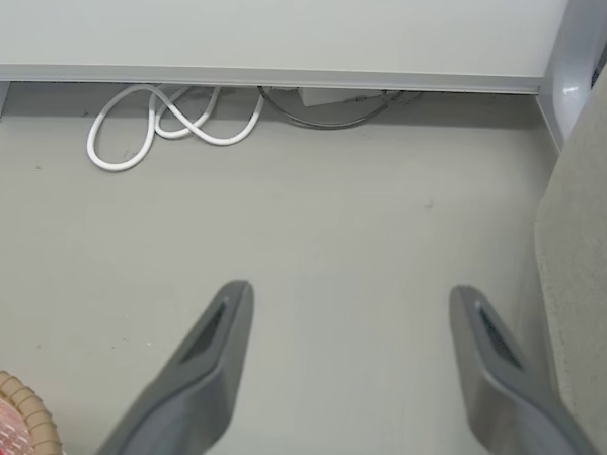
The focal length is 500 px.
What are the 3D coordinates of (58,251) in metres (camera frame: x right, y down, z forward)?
(-0.236, 0.025, 0.503)

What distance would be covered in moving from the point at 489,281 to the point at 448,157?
17.9cm

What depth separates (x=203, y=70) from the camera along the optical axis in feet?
1.852

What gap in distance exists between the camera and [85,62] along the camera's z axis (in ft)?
1.886

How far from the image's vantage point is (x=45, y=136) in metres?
0.632

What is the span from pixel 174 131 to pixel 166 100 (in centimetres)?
4.6

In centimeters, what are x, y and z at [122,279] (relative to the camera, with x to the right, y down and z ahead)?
(-16.7, 4.9, 47.5)

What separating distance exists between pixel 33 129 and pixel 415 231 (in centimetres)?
47.7

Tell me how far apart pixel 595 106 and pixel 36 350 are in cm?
45.1

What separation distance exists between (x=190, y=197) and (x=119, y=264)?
0.104 meters

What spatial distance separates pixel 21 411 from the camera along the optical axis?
23.0 cm

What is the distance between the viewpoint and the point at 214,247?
495 mm

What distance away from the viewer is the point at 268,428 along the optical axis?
369 mm

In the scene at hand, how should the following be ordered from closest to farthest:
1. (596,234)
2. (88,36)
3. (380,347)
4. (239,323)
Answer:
(239,323), (596,234), (380,347), (88,36)

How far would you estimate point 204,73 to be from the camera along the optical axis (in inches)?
22.37

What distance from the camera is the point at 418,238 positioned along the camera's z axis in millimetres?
488

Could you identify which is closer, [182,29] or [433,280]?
[433,280]

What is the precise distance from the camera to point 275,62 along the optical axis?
549 millimetres

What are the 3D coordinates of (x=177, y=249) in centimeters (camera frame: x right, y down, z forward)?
(-12.1, 2.3, 49.6)

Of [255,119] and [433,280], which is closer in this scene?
[433,280]

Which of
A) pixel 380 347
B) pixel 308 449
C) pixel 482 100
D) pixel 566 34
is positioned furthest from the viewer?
pixel 482 100

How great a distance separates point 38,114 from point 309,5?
38.2 centimetres

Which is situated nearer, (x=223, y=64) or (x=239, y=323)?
(x=239, y=323)
